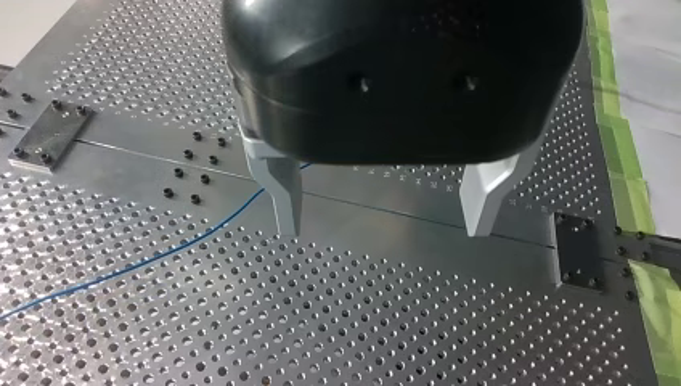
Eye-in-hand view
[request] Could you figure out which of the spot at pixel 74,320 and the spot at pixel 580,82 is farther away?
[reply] The spot at pixel 580,82
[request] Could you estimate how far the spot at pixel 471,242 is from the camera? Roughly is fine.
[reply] 56 cm
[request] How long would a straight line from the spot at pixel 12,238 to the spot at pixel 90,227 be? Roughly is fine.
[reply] 7 cm
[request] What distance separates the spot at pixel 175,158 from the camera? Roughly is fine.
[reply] 57 cm
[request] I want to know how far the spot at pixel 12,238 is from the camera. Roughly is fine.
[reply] 49 cm
